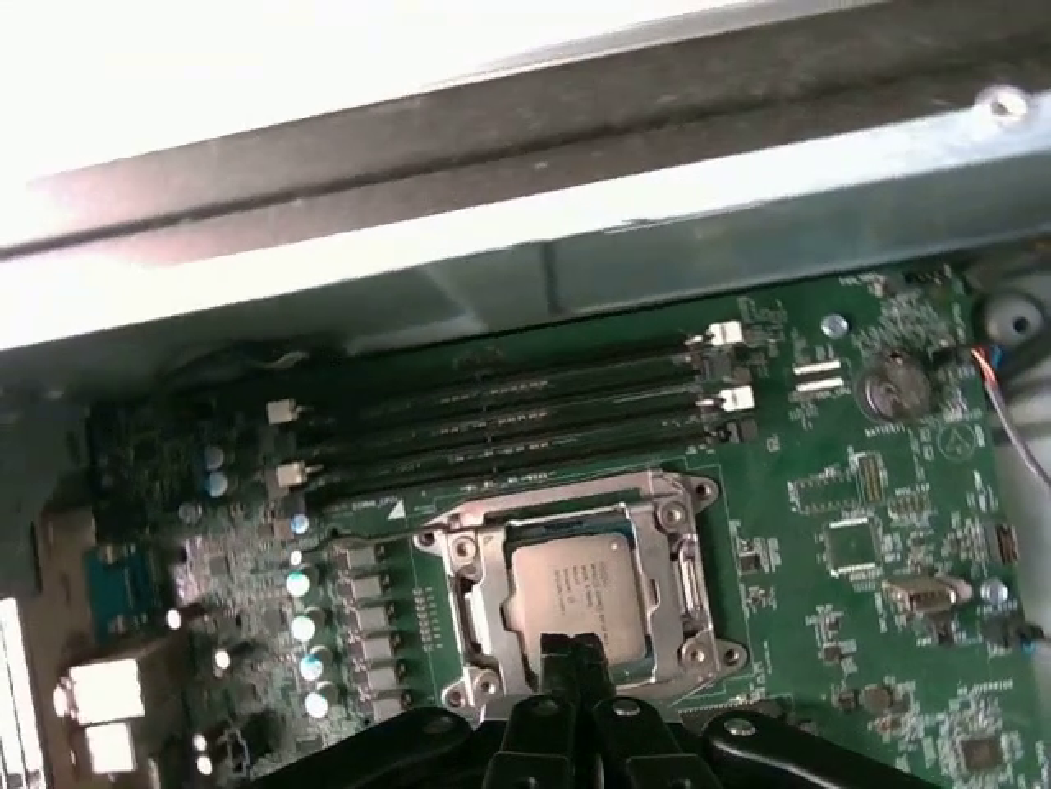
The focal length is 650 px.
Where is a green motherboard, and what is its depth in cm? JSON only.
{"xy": [286, 500], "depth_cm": 20.7}
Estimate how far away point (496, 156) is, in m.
0.071
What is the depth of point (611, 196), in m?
0.071
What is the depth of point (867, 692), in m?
0.212
